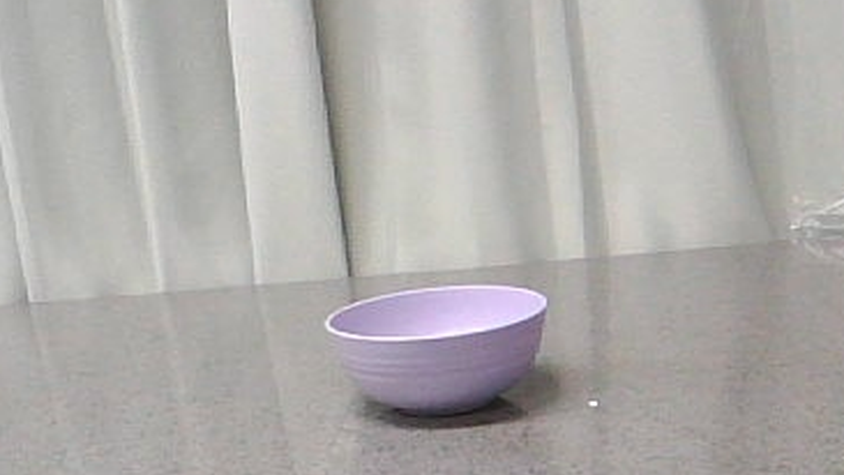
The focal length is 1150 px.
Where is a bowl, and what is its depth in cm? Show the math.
Position in the image: (430, 353)
Endpoints: (339, 356), (537, 345)
Size in pixels = sqrt((537 - 339)^2 + (356 - 345)^2) = 198 px
Real size ≈ 11.3 cm
Distance from the camera = focal length * real size / size in pixels = 1150 * 11.3 / 198 = 65.6 cm
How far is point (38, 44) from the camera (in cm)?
108.6
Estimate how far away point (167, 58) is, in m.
1.086
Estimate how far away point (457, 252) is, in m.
1.132
